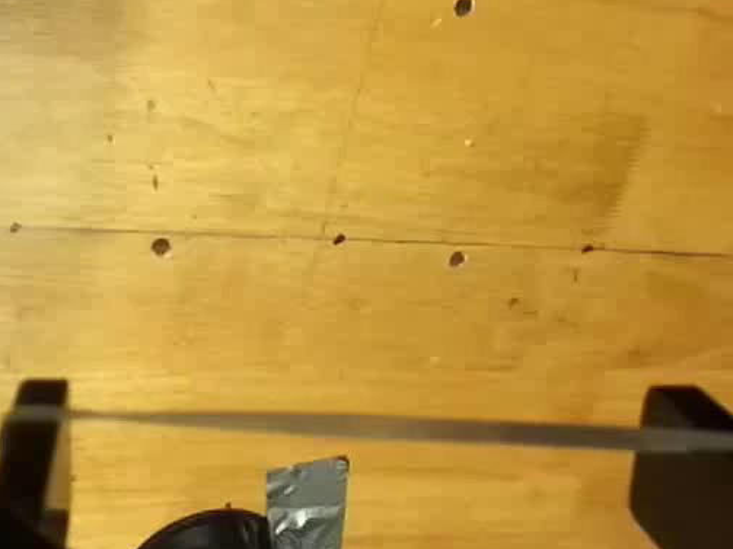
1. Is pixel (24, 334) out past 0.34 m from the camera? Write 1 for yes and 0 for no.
1
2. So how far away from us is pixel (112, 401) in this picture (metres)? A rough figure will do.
About 0.52 m.
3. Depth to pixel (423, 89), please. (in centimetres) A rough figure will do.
Somewhere near 51 cm.
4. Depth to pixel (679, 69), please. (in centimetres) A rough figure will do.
That's 56 cm.
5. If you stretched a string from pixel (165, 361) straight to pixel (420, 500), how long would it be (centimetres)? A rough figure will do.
It's about 20 cm.
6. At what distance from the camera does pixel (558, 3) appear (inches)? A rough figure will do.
The depth is 20 in.
